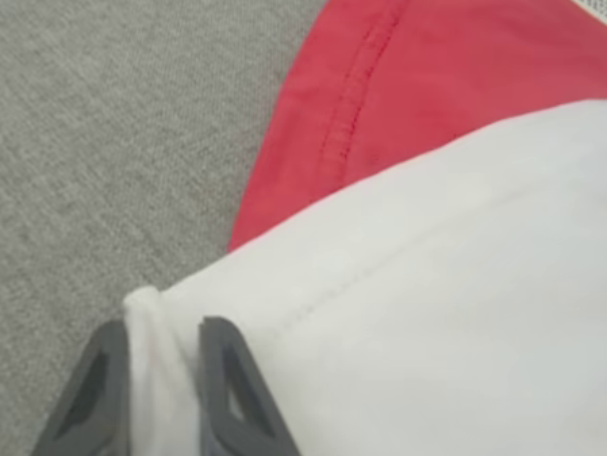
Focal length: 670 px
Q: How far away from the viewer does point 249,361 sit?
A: about 0.083 m
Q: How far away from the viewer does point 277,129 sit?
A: about 0.132 m
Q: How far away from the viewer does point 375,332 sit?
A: about 0.100 m
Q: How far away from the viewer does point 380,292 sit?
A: about 0.105 m
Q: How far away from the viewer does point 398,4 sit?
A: about 0.164 m
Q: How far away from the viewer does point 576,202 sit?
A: about 0.125 m
